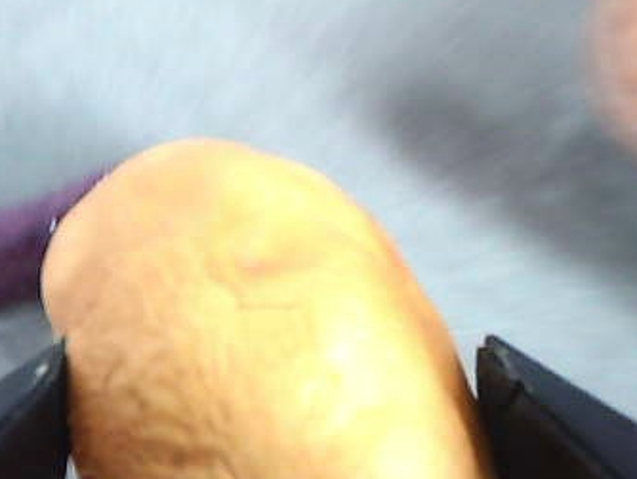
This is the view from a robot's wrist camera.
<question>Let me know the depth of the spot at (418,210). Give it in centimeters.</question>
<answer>35.5 centimeters</answer>
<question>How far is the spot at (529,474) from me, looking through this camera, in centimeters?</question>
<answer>11.4 centimeters</answer>
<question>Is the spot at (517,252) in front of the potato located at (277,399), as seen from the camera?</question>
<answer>no</answer>
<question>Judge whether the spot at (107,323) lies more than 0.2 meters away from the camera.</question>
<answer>no</answer>
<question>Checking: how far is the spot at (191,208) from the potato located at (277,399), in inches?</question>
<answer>1.3 inches</answer>
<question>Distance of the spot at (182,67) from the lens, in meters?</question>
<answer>0.380 meters</answer>
